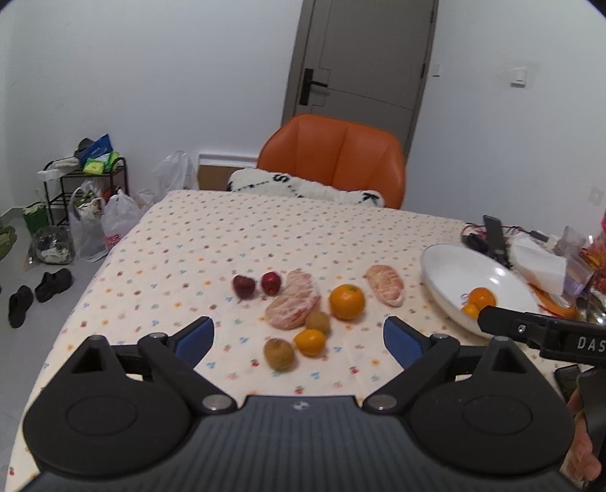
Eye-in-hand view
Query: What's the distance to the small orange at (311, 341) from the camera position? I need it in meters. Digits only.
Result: 0.236
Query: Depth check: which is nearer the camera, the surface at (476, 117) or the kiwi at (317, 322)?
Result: kiwi at (317, 322)
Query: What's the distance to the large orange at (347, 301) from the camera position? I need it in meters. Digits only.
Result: 0.278
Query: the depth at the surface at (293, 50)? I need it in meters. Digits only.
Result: 1.326
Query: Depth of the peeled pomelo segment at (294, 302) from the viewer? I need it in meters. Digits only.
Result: 0.275
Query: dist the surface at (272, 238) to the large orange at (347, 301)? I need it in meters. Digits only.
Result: 0.177
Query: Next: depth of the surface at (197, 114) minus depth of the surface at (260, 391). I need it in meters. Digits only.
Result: 1.261
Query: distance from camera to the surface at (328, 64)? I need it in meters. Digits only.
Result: 1.396
